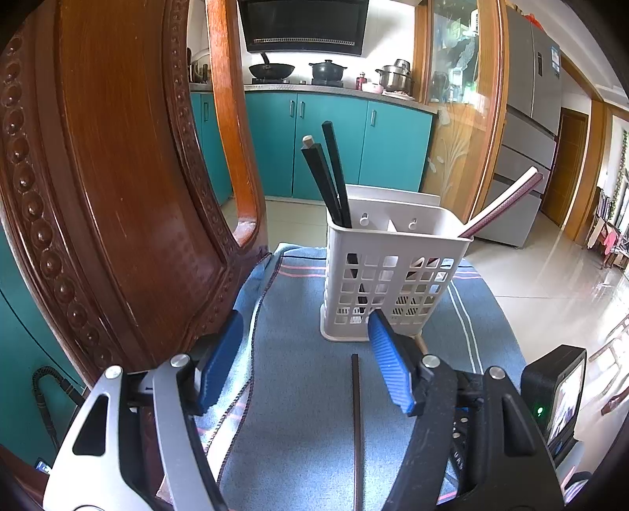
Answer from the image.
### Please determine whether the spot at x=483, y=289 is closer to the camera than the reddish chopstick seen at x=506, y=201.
no

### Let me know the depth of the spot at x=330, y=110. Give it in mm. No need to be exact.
1216

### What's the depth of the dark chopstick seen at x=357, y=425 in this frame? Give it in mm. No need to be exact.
185

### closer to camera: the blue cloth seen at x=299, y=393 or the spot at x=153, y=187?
spot at x=153, y=187

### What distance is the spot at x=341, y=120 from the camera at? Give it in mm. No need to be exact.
1243

